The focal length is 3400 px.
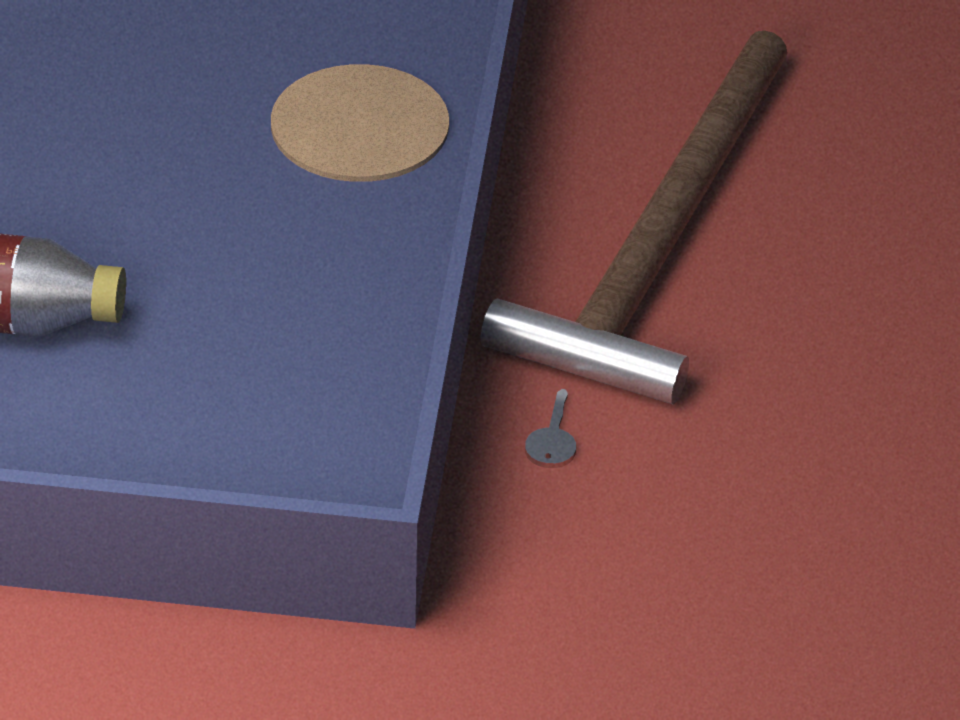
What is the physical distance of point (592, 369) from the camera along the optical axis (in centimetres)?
181.1

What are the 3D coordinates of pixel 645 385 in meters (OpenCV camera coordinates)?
(0.088, 0.014, 1.803)

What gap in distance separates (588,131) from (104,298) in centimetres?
33.1

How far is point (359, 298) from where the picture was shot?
186.6cm

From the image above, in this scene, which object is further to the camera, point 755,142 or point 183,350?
point 755,142

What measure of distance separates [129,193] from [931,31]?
0.50 metres

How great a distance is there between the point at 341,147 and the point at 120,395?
0.23 metres

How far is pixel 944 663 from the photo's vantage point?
1683mm

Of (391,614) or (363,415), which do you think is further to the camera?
(363,415)

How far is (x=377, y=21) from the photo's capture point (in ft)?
6.72

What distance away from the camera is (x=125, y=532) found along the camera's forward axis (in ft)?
5.47

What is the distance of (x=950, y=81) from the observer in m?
2.03

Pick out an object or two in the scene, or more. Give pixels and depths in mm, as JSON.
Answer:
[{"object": "key", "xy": [552, 440], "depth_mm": 1787}, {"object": "coaster", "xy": [359, 123], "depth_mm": 1971}]

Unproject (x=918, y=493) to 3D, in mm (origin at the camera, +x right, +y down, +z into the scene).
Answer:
(228, 70, 1770)

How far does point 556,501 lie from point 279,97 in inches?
14.10

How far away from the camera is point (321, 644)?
1.68 m

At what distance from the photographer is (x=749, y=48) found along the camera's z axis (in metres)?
2.00

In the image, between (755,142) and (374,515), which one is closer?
(374,515)
